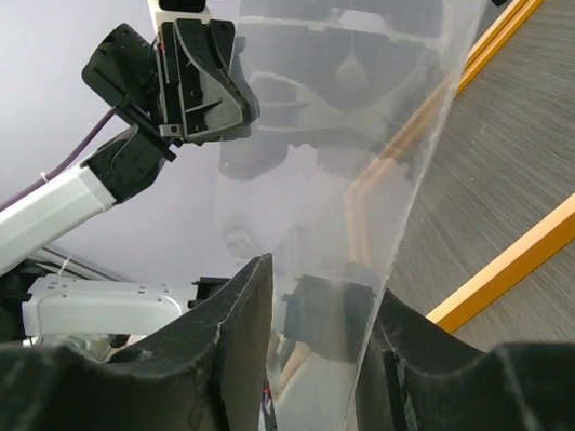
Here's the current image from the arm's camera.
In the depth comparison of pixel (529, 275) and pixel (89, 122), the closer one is pixel (529, 275).
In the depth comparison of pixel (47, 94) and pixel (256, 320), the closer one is pixel (256, 320).
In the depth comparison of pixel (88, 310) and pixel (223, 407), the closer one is pixel (223, 407).
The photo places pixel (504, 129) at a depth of 0.464 m.
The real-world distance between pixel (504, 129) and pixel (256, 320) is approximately 0.438 m.
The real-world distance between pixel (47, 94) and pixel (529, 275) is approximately 0.765 m.
